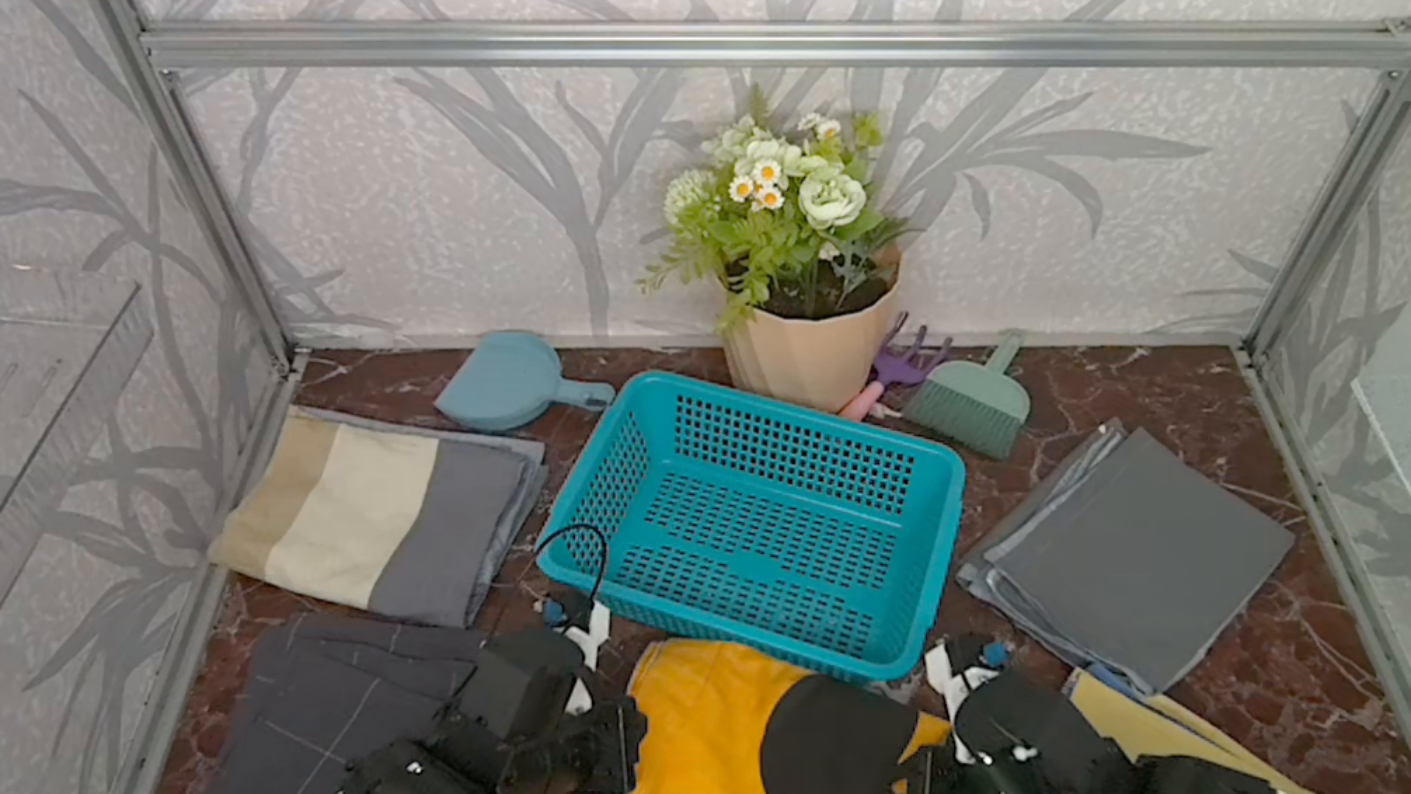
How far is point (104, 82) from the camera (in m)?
0.938
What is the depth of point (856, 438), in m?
1.024
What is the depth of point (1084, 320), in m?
1.265
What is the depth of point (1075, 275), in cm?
121.6
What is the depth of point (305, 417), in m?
1.117
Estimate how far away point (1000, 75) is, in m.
1.026
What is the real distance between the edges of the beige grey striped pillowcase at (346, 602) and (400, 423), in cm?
20.5
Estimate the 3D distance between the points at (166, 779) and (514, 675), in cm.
46.8
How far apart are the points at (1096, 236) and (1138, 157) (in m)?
0.106
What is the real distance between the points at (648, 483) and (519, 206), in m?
0.336
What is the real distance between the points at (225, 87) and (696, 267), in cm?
49.6
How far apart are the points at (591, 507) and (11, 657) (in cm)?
48.8
